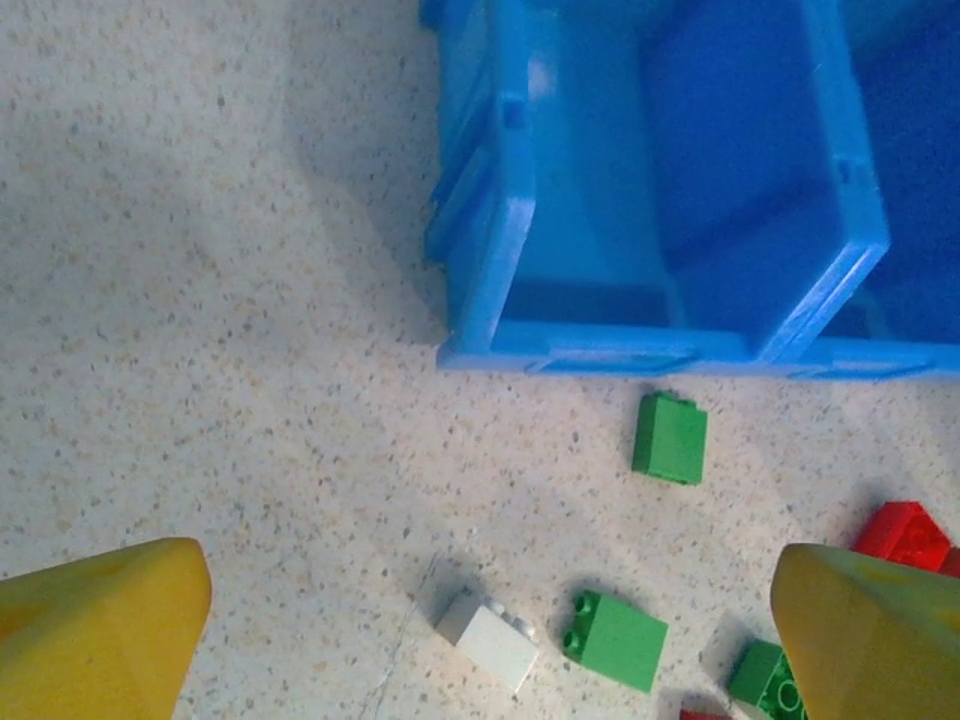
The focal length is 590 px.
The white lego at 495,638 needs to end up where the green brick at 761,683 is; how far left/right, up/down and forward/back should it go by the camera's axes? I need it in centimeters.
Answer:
right 12.8, then down 4.6, then forward 4.9
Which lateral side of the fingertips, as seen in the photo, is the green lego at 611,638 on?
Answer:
right
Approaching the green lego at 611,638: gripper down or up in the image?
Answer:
down
